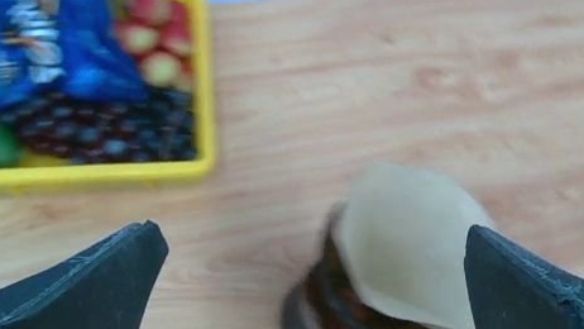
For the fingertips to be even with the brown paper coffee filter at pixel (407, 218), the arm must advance 5 inches.
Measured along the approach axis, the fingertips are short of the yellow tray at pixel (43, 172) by 9 inches.
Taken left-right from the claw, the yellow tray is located 9 inches left.
